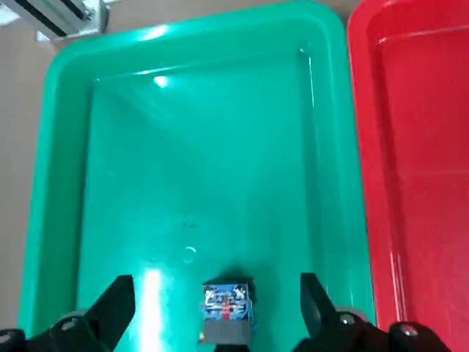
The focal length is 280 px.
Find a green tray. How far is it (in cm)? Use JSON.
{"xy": [88, 190], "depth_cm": 26.2}
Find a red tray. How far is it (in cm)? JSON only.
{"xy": [418, 147], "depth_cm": 20.9}
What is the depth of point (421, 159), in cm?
20.7
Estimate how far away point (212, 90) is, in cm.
25.3
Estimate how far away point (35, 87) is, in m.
0.299
